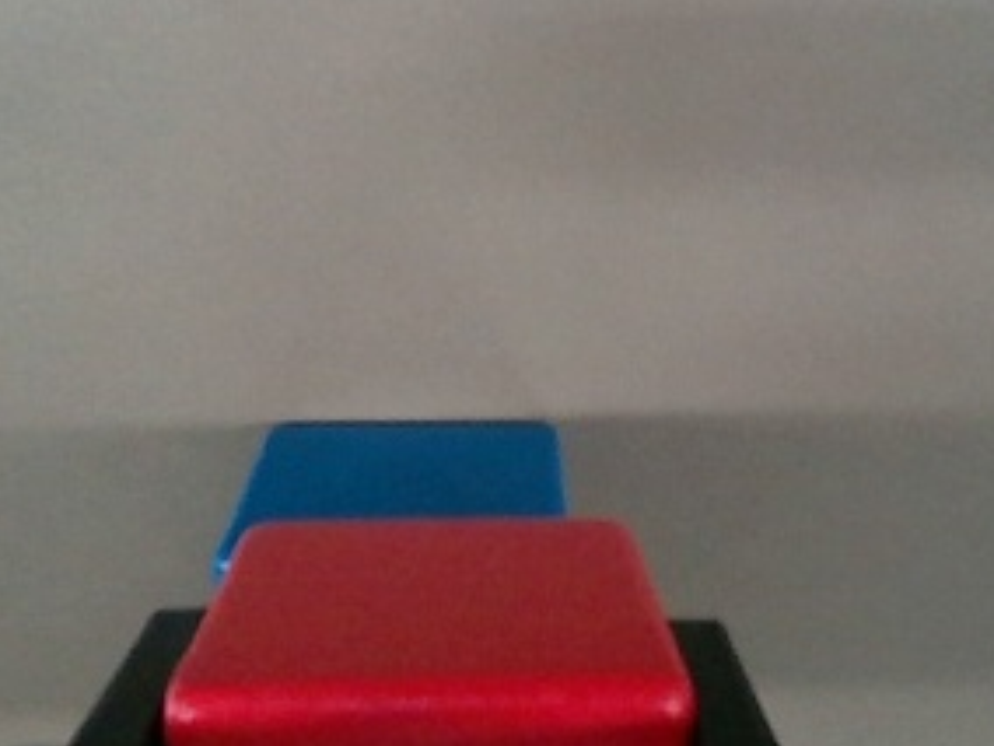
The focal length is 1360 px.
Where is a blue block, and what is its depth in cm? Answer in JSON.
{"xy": [327, 471], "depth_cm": 21.5}
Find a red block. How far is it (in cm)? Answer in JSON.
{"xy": [428, 716], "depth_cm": 13.3}
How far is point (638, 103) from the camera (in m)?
0.221
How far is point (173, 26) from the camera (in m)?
0.217
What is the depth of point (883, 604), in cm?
24.3
